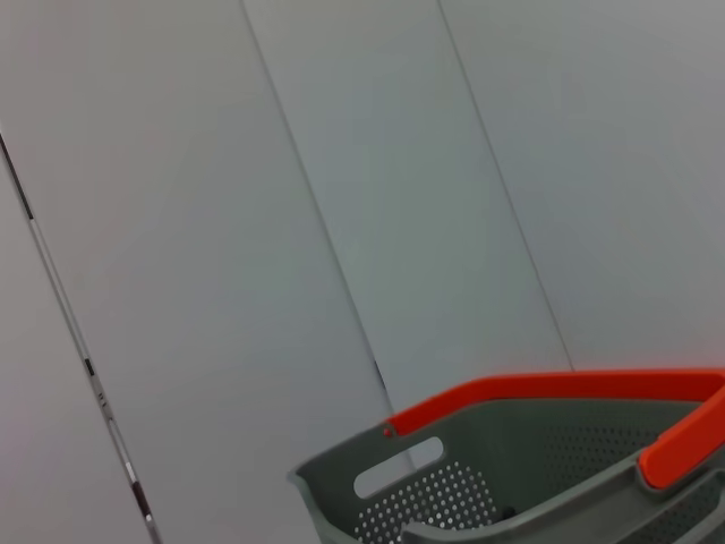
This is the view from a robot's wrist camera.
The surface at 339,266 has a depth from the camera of 970 mm.
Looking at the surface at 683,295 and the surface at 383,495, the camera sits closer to the surface at 683,295.
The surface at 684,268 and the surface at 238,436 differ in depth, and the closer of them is the surface at 684,268.
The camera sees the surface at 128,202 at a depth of 872 mm.
